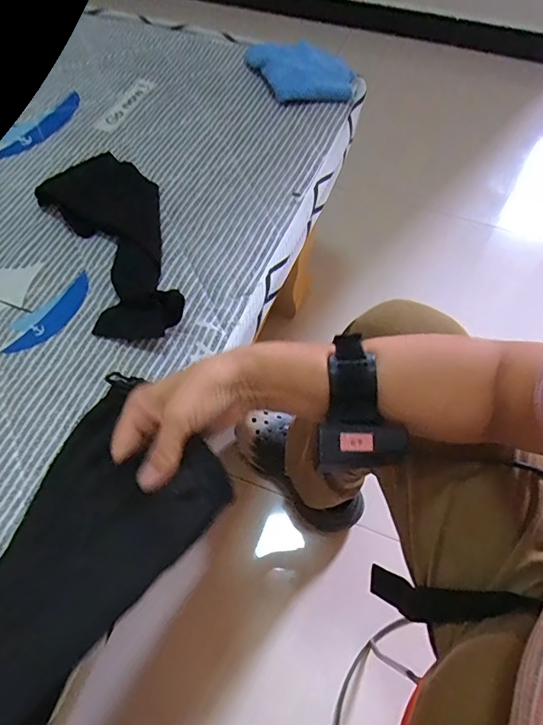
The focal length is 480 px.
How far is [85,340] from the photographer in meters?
0.48

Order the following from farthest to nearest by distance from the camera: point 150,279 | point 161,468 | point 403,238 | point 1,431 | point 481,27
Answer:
point 481,27, point 403,238, point 150,279, point 1,431, point 161,468

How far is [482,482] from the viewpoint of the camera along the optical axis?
0.39m

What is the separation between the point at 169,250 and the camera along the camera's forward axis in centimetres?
53.7

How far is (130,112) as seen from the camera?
2.227 feet

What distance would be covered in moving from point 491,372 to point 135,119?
0.59m

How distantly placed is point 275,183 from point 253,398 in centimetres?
34.1

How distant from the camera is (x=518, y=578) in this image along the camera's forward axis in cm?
38.0

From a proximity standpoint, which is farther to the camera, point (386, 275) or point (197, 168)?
point (386, 275)

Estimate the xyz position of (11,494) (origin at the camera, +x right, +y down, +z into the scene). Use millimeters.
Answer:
(-225, 114, 410)

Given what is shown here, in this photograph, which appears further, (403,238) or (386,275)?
(386,275)

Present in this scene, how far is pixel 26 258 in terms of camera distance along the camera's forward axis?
545 mm

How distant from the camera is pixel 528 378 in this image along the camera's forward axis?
0.34 meters

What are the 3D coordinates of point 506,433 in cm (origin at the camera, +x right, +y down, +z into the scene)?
(17.7, 5.4, 35.8)

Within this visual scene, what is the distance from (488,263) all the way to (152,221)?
1.17 metres

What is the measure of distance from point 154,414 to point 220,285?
207 mm

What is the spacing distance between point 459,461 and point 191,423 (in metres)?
0.23

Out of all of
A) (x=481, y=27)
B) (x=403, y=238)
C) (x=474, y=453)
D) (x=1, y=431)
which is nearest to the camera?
(x=474, y=453)

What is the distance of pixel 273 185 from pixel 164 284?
0.641 ft

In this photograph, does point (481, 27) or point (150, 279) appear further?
point (481, 27)

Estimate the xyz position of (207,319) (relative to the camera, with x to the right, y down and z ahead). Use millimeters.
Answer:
(-66, -44, 487)

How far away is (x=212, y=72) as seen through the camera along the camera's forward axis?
28.68 inches

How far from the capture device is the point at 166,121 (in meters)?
0.67
